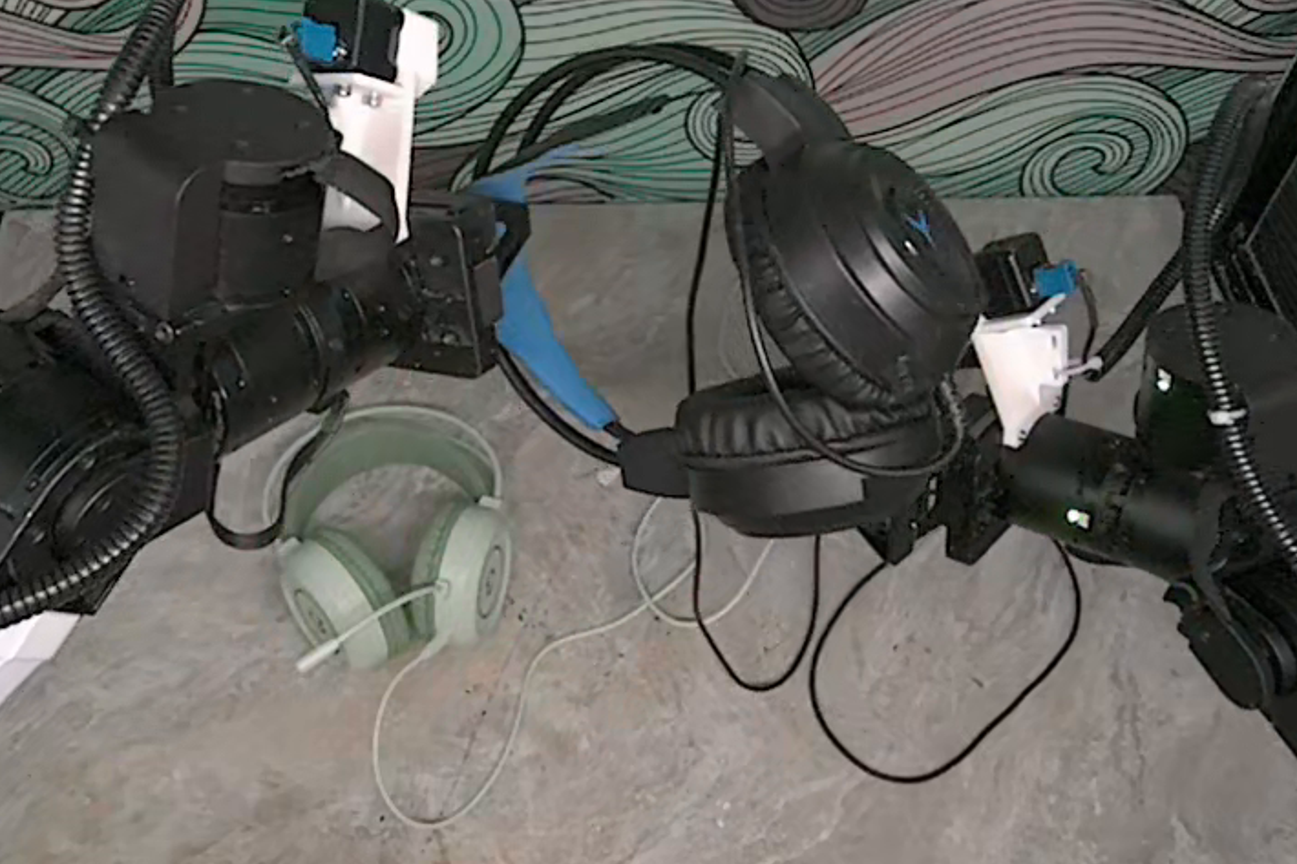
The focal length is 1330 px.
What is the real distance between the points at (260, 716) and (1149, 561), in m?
0.60
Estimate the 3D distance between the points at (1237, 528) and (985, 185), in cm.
78.7
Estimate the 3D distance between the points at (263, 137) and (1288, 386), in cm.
39.8
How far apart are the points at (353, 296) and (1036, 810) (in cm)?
65.4
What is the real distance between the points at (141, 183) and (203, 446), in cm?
8.5
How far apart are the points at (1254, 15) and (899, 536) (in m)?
0.77
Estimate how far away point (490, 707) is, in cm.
93.3
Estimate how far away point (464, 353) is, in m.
0.51
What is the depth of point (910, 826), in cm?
87.8
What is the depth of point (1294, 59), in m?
1.16
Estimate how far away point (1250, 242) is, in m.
1.30
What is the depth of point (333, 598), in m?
0.89
